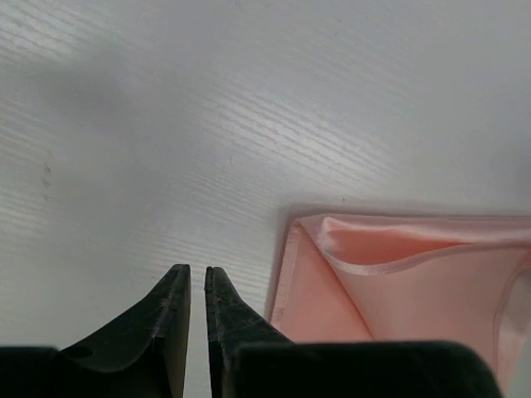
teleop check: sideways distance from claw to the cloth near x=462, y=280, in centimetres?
Should be 20.2 centimetres to the right.
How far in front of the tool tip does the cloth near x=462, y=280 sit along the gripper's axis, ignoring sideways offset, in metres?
That'd be 0.090 metres.
